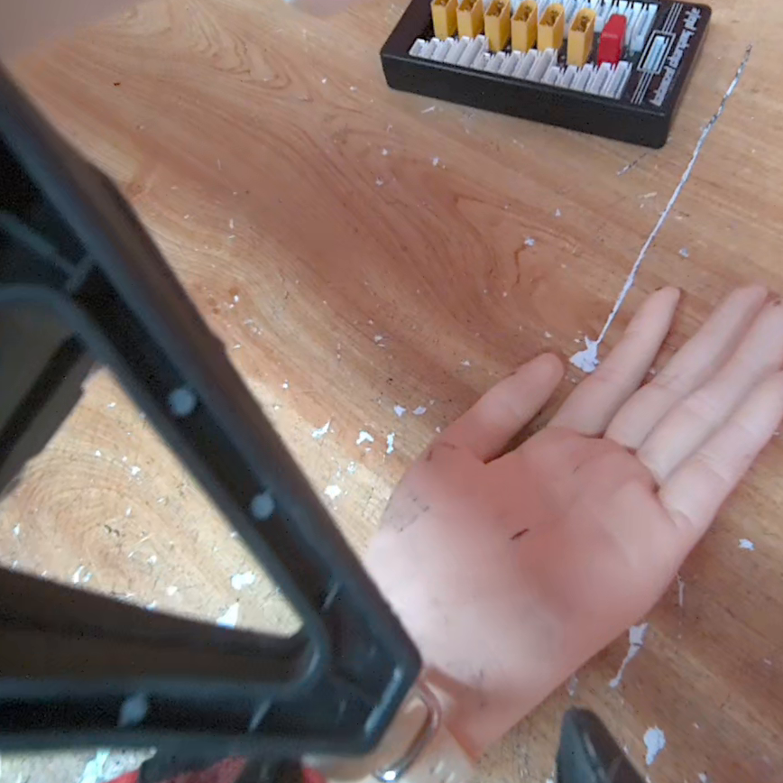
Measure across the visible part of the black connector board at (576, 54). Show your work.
Physical span ≈ 14.2 cm
Opposite edges: (399, 18), (687, 78)
Span in the image = sqrt((687 - 399)^2 + (78 - 18)^2) = 294 px
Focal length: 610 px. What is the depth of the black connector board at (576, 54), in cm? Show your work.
Distance = focal length * physical span / span in the image = 610 * 14.2 / 294 = 29.5 cm
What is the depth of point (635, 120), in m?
0.263
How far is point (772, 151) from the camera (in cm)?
26.2
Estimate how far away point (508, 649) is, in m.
0.180
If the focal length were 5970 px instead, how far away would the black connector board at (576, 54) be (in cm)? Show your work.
Distance = focal length * physical span / span in the image = 5970 * 14.2 / 294 = 288.3 cm
